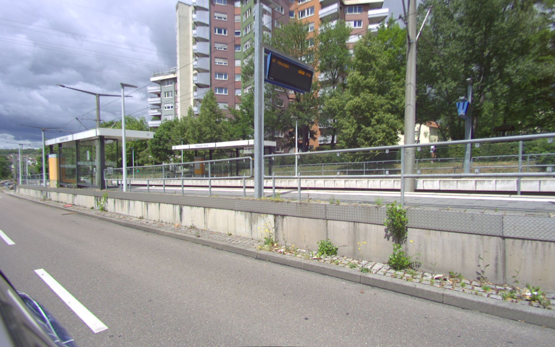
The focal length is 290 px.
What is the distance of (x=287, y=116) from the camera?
33.9 m

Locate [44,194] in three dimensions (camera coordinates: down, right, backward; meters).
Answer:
(1.50, -15.75, -19.88)

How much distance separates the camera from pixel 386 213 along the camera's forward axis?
4.26m

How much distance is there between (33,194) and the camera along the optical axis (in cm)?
2303

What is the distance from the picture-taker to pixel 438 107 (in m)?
26.7

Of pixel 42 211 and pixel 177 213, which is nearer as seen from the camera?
pixel 177 213

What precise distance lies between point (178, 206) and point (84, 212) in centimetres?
674

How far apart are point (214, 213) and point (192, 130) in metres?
33.2

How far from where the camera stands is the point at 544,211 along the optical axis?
10.5 feet

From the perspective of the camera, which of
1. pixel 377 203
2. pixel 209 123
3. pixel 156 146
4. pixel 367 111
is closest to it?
pixel 377 203

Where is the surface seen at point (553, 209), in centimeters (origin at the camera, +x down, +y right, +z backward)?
(44, 346, -355)

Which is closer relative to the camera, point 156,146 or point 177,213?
point 177,213

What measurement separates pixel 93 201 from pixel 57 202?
6.76 m

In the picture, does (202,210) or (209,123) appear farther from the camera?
(209,123)

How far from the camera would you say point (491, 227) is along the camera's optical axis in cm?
342

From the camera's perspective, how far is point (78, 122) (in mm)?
27629

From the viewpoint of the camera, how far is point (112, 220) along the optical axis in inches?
390

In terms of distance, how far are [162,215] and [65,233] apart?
263cm

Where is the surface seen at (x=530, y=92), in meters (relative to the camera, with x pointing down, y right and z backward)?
(-6.02, 19.88, -22.26)

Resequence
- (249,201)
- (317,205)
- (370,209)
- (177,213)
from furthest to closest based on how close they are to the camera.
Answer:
(177,213), (249,201), (317,205), (370,209)

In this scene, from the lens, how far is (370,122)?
2328cm

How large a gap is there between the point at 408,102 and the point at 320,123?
27.6 metres

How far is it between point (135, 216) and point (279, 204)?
6.68 m
